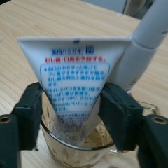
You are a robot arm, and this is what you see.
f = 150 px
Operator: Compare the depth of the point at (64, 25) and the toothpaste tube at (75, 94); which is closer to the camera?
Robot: the toothpaste tube at (75, 94)
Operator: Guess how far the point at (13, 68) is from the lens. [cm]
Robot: about 27 cm
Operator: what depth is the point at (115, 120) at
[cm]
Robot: about 8 cm
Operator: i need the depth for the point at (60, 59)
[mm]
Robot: about 79 mm
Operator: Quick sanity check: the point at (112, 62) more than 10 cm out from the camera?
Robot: nope
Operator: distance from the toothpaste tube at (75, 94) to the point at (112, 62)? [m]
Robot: about 0.03 m
